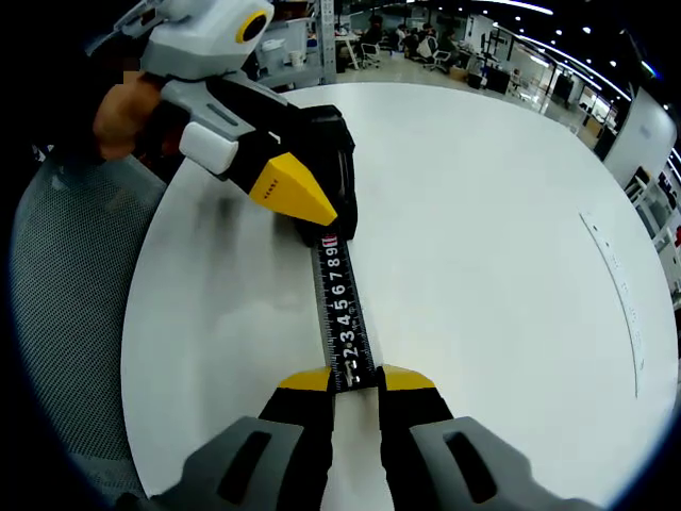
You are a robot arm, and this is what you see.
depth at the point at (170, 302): 0.148m
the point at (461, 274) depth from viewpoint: 0.154m
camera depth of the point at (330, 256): 0.145m
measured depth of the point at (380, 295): 0.148m
